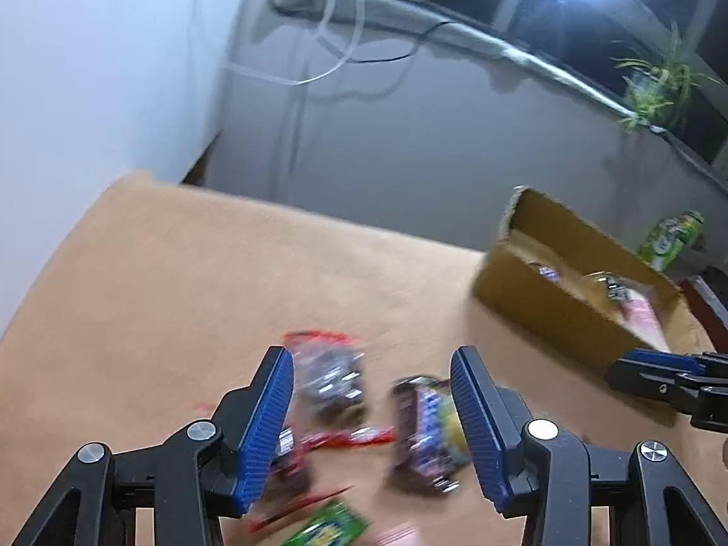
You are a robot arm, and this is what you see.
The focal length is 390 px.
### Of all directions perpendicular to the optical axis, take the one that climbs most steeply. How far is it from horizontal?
about 49°

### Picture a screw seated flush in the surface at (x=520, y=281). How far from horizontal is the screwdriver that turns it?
about 6°

